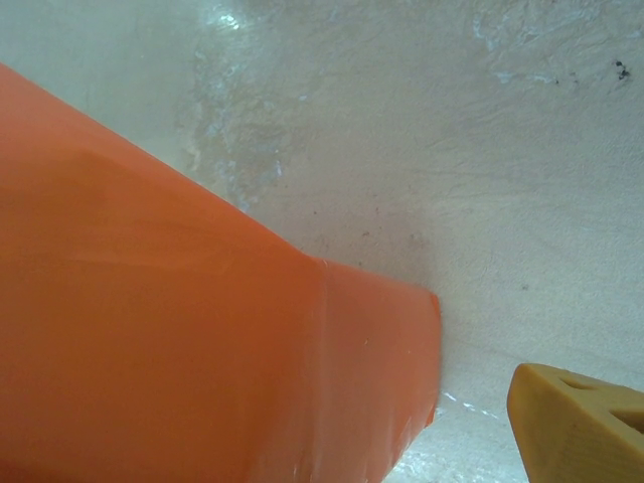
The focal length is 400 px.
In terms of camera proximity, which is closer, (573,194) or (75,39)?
(573,194)

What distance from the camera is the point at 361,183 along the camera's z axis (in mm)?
231

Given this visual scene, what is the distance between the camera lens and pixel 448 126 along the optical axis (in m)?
0.21

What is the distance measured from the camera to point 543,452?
81mm

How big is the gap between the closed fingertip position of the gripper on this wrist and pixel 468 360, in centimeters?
13.6

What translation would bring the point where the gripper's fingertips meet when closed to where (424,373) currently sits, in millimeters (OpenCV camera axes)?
(48, 28, 89)

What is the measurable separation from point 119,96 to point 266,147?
15.7 cm

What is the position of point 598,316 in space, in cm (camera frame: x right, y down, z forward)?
(12.7, 3.5, 17.9)

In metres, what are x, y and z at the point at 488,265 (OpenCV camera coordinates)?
(0.085, 0.013, 0.200)

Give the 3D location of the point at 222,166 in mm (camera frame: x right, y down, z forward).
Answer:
(-67, -50, 275)

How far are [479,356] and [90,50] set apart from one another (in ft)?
1.27

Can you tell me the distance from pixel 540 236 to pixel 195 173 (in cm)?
22.3

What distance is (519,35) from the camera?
0.20 metres

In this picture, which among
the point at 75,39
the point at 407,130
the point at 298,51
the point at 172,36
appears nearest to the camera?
the point at 407,130

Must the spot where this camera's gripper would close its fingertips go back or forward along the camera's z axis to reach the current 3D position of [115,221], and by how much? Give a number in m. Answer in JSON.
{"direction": "back", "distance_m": 0.033}

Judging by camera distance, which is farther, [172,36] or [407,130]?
[172,36]

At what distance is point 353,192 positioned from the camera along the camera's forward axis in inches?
9.15

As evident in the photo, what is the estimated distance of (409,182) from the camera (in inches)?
8.60

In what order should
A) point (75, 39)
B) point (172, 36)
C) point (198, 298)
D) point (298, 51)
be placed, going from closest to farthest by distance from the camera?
point (198, 298) < point (298, 51) < point (172, 36) < point (75, 39)

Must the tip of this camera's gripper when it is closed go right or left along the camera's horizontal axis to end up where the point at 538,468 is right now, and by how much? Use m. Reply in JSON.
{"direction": "right", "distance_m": 0.045}

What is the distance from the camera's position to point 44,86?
37.1 cm

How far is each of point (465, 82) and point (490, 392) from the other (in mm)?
160

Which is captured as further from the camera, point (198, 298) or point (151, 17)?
point (151, 17)

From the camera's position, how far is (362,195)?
230 mm

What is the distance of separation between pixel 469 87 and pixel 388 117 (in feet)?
0.14

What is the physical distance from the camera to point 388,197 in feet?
0.73

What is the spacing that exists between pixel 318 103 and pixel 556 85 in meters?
0.13
